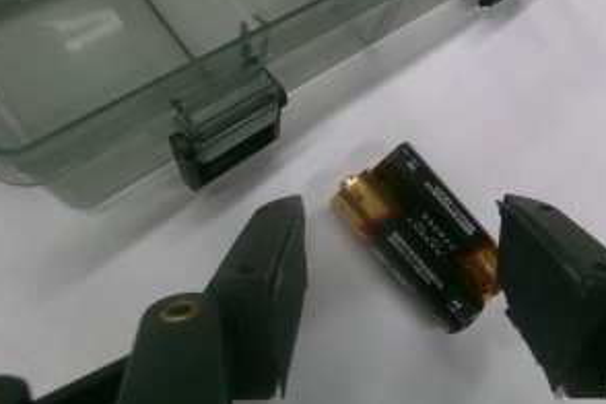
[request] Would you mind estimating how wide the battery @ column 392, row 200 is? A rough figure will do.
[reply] roughly 3 cm
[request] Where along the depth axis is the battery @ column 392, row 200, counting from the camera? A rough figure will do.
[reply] roughly 12 cm
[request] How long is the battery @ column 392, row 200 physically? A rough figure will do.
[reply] roughly 5 cm
